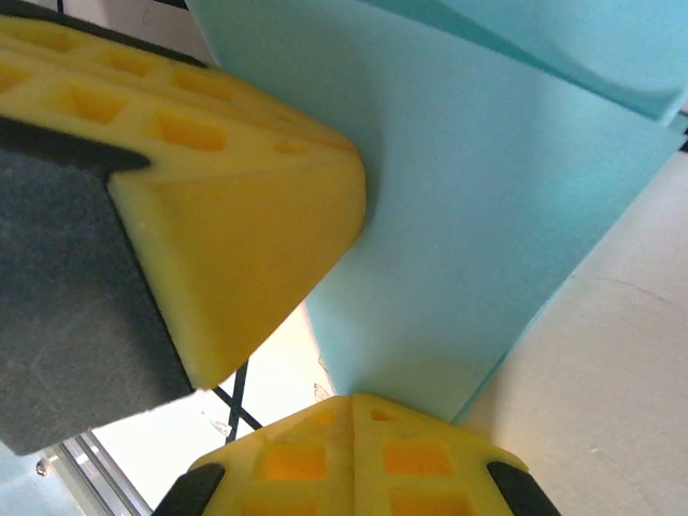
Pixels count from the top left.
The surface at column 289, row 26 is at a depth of 7cm.
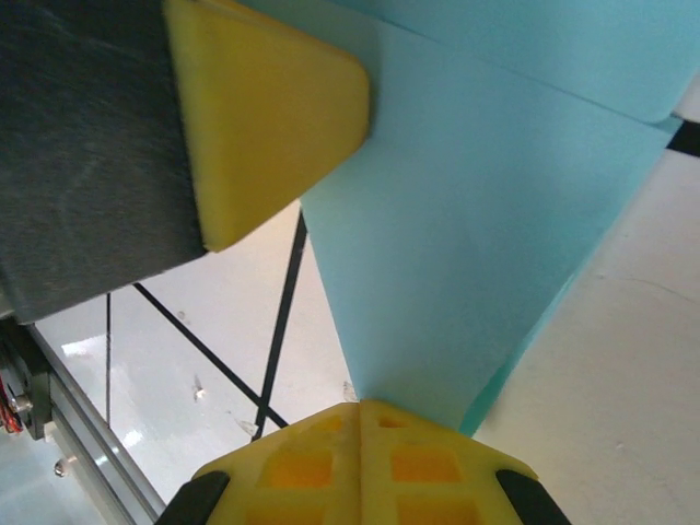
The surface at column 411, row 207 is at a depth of 8cm.
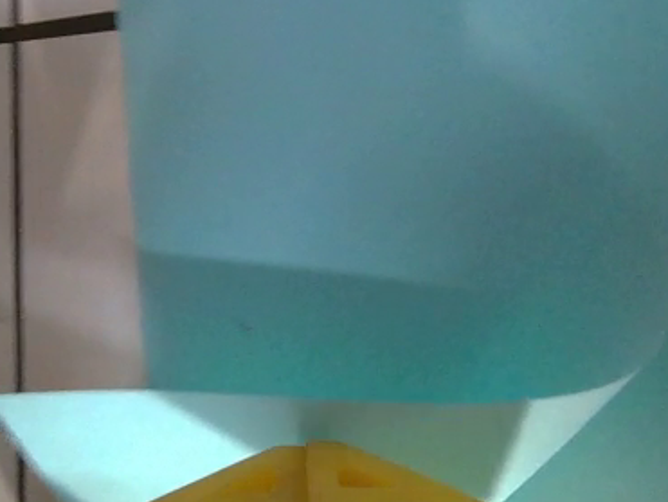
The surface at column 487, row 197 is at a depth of 9cm.
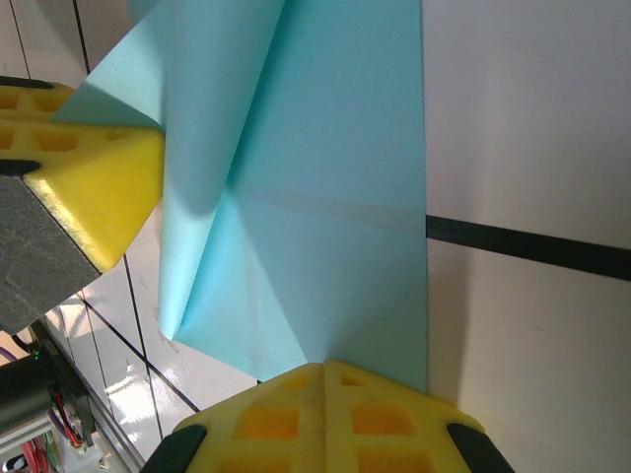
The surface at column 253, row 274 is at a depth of 11cm.
